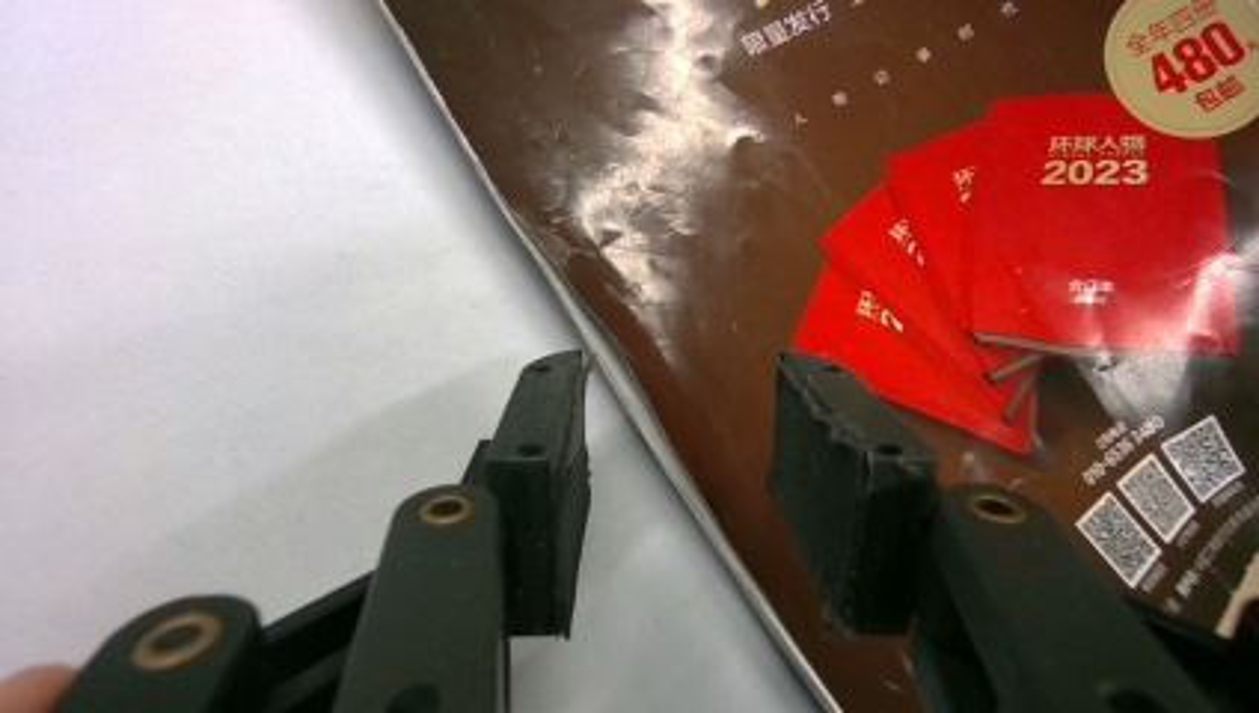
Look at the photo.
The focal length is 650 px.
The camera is 12 cm above the table.
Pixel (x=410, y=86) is 0 cm above the table.
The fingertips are 2 cm off the table.
